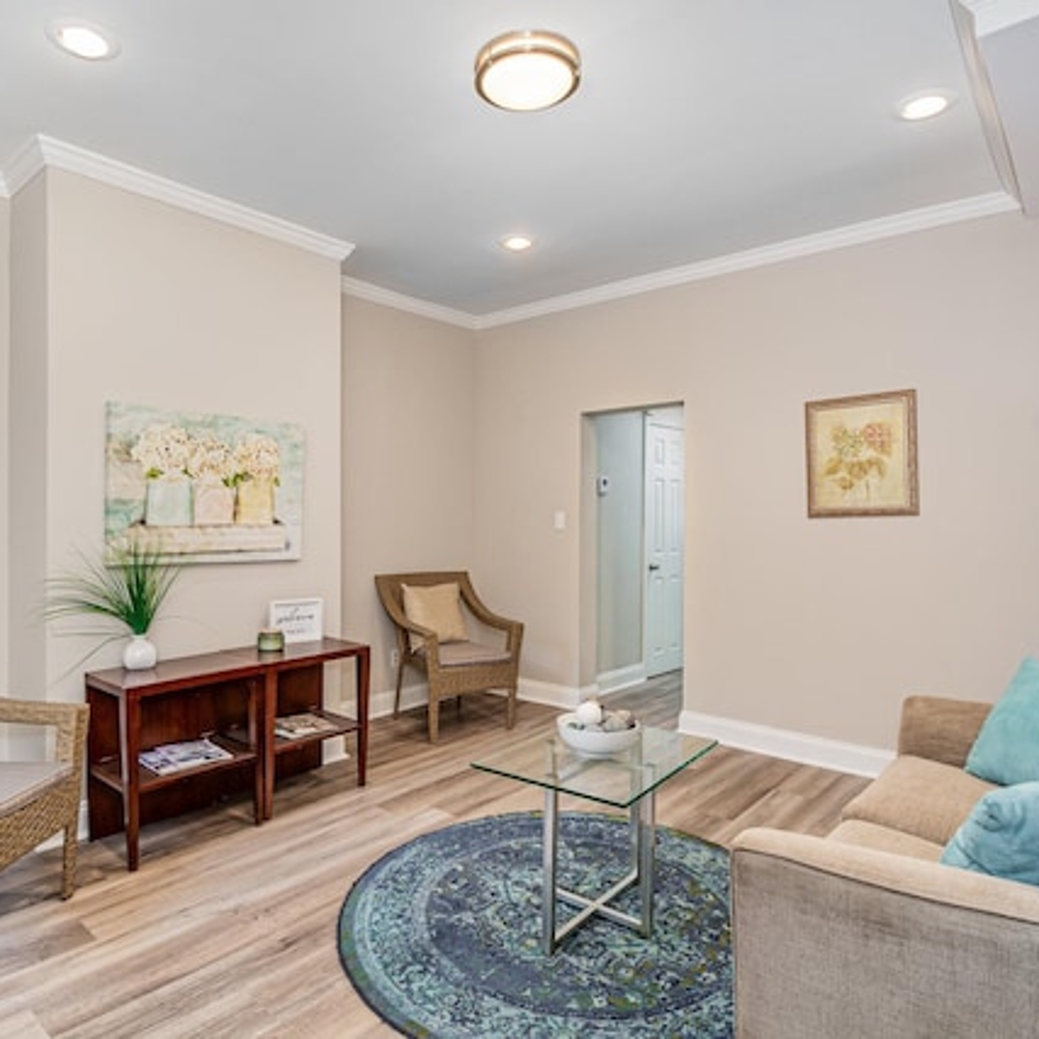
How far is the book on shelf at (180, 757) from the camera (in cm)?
300.2
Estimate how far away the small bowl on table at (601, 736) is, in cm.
235.9
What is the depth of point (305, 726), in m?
3.41
